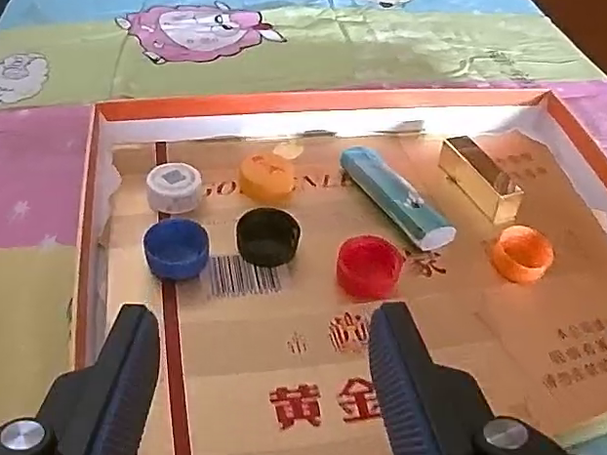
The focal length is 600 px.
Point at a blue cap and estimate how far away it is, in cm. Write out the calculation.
Pixel: (174, 246)
Endpoints: (144, 248), (208, 248)
Span in the image = 208 − 144 = 64 px
Physical span ≈ 3.0 cm
Distance = focal length × physical span / span in the image = 600 × 3.0 / 64 = 28.1 cm
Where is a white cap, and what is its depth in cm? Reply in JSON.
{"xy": [174, 188], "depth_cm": 30.6}
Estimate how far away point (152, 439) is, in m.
0.213
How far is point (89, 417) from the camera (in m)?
0.082
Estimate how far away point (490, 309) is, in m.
0.270
